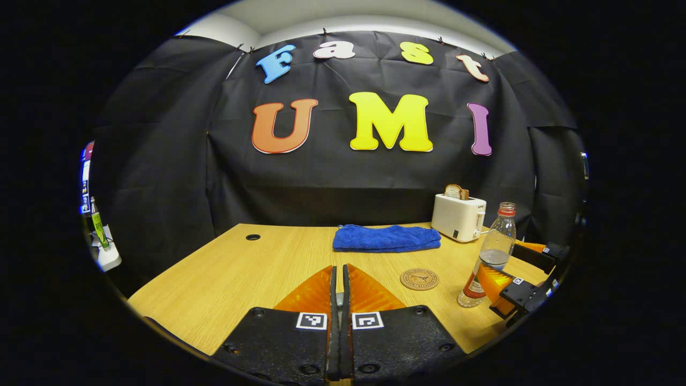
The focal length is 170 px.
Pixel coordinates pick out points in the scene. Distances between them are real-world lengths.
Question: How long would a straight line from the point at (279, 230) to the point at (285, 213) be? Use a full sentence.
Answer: The direct distance between the point at (279, 230) and the point at (285, 213) works out to 3.6 inches.

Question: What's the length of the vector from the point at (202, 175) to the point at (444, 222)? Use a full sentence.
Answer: The estimated distance from the point at (444, 222) to the point at (202, 175) is 40.1 inches.

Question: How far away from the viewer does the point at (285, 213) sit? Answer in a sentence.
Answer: The distance from the camera to the point at (285, 213) comes out to 26.2 inches.

